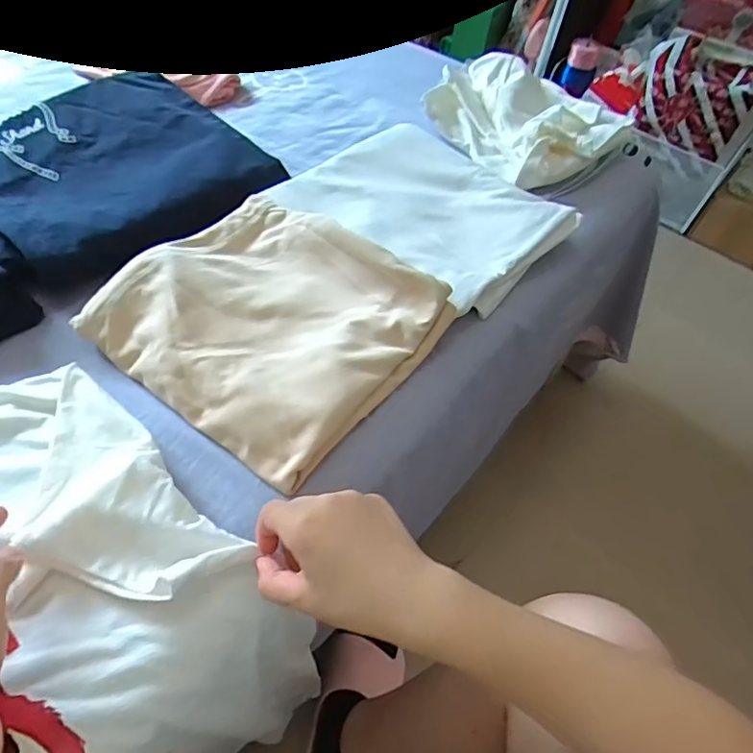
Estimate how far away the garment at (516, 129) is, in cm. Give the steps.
Endpoints: (445, 65), (608, 153)
Real span ~ 22.9 cm
Span in pixels = sqrt((608 - 445)**2 + (153 - 65)**2) = 185 px
Focal length ~ 540 px
Distance from the camera = focal length * real span / span in pixels = 540 * 22.9 / 185 = 66.8 cm
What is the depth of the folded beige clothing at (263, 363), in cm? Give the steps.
Endpoints: (146, 251), (364, 419)
Real span ~ 22.8 cm
Span in pixels = sqrt((364 - 146)**2 + (419 - 251)**2) = 275 px
Distance from the camera = focal length * real span / span in pixels = 540 * 22.8 / 275 = 44.8 cm
